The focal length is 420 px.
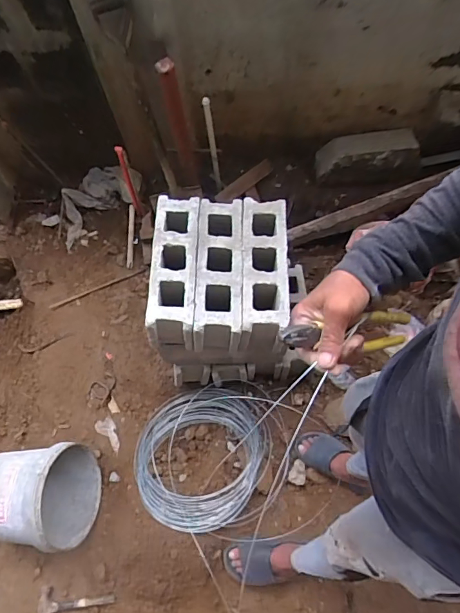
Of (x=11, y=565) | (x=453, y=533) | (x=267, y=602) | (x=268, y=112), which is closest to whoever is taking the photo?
(x=453, y=533)

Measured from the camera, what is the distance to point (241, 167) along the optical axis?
1949 millimetres

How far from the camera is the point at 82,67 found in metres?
1.573

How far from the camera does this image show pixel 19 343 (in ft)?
6.277

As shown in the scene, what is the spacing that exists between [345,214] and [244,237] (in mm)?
690

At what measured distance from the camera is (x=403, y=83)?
5.414 ft

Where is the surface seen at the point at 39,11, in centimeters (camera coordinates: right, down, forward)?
(-63.0, -97.7, 140.3)

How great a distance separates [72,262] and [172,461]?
102.9 centimetres

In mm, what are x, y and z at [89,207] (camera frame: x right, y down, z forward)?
(-668, -474, 2021)

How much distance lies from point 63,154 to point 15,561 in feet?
5.364

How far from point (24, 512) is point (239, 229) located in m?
1.035

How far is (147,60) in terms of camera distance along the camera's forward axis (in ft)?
4.988

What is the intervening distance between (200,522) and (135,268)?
1105 millimetres

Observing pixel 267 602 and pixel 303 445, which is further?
pixel 303 445

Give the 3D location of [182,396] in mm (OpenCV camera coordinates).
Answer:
(-183, 350, 1641)

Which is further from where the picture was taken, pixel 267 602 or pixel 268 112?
pixel 268 112

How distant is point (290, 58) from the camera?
156.5 cm

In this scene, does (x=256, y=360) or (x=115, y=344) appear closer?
(x=256, y=360)

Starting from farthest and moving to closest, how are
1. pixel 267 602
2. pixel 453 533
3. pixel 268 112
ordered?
pixel 268 112 > pixel 267 602 > pixel 453 533

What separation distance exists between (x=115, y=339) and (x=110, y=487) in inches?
22.38

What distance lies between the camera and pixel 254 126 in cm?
182.9

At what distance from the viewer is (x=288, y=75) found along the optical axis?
5.341ft

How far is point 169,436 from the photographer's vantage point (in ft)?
5.118
